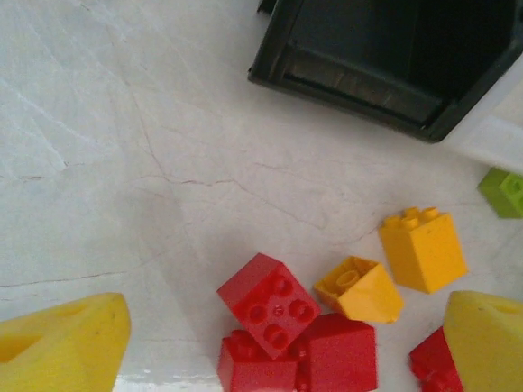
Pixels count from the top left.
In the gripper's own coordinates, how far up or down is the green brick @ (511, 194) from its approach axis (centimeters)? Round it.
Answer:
The gripper's vertical error to the green brick @ (511, 194), expressed in its own frame, is 4 centimeters down.
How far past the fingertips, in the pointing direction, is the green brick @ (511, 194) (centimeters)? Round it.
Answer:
14 centimeters forward.
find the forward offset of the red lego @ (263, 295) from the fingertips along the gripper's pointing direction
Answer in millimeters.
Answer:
It's 52 millimeters.
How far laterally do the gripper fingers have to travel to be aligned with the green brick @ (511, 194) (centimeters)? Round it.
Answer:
16 centimeters right to line up with the green brick @ (511, 194).
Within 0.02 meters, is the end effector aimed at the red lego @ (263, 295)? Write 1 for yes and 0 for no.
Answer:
0
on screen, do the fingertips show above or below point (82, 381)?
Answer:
The fingertips appear above point (82, 381) in the photo.
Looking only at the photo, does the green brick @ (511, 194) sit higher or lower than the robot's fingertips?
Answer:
In the photo, the green brick @ (511, 194) appears higher than the robot's fingertips.
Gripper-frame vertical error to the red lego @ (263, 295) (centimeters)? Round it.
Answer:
In gripper coordinates, the vertical correction needed to align with the red lego @ (263, 295) is 5 centimeters down.
